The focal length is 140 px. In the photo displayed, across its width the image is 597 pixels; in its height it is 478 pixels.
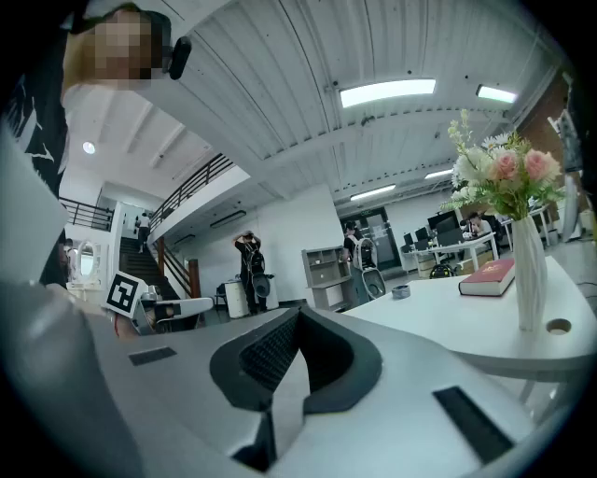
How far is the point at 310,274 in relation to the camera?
221.5 cm

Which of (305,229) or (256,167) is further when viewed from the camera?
(305,229)

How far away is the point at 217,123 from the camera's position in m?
1.314

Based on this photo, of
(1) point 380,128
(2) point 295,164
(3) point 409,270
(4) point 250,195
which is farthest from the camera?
(3) point 409,270

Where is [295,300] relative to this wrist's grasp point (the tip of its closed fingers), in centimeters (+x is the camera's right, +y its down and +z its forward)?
(-8.6, 135.1, 298.4)

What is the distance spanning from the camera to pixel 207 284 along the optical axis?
4.006 meters

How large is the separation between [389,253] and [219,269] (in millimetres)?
5643

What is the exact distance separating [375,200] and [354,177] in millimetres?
1814

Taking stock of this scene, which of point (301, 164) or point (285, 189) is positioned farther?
point (285, 189)

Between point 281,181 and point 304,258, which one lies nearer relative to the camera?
point 304,258

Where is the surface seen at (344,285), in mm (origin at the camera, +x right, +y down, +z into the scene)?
(809, 829, 2400)

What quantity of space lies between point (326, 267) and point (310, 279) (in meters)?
0.447

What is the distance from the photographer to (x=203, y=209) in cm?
285.1

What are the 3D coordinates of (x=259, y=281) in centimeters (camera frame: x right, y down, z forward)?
(-69.7, 75.4, 239.7)

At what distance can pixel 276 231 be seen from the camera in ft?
11.434

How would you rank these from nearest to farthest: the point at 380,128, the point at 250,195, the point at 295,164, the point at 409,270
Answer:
the point at 380,128, the point at 295,164, the point at 250,195, the point at 409,270

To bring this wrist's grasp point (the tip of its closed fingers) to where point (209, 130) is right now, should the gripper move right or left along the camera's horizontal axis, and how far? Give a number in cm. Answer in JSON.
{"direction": "left", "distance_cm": 105.4}

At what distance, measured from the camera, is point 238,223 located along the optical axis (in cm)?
391.5

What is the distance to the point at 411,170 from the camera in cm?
319.5

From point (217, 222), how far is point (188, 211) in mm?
764

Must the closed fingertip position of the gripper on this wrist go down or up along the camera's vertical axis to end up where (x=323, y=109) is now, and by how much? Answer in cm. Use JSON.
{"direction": "up", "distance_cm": 180.2}

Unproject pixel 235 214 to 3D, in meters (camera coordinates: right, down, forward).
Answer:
(-1.503, -0.578, 3.152)

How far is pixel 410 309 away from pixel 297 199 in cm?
329.2

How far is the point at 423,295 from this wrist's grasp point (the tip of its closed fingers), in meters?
0.729

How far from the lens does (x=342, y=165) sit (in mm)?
2797

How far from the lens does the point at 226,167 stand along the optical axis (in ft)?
9.212

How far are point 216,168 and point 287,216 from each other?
211.0 cm
